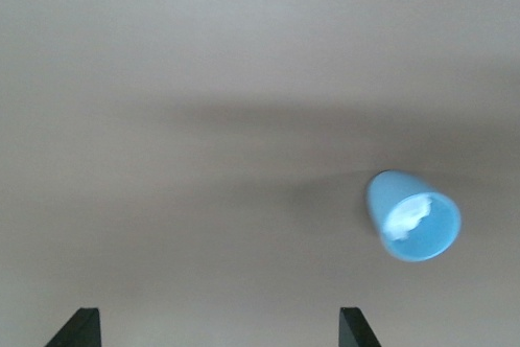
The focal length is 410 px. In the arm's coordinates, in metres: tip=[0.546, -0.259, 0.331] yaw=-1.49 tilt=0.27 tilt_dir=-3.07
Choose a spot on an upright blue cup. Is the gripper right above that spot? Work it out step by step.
Upright blue cup: at (412, 216)
Going straight down, the gripper lands at: (237, 113)
Error right in the image: about 0.213 m
Error up in the image: about -0.126 m
Image right, in the arm's axes = (cos(yaw), sin(yaw)) = (cos(-1.49), sin(-1.49)) = (0.081, -0.997)
Image up, in the arm's axes = (-sin(yaw), cos(yaw)) = (0.997, 0.081)
Move = error right * image right + error up * image up = 0.213 * (0.081, -0.997) + (-0.126) * (0.997, 0.081) = (-0.108, -0.223) m
New position = tip + move = (0.546, -0.259) + (-0.108, -0.223) = (0.438, -0.482) m
Distance to move = sqrt((-0.108)^2 + (-0.223)^2) = 0.248 m
Lined up (within 0.02 m)? 0.248 >= 0.02, so no
